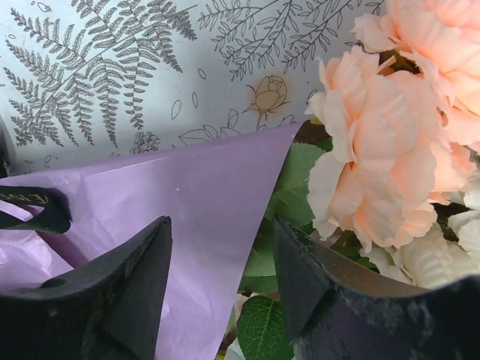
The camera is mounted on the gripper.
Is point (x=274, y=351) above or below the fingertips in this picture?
below
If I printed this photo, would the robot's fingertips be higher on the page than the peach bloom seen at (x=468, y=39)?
no
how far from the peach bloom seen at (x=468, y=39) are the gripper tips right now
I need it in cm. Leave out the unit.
11.4
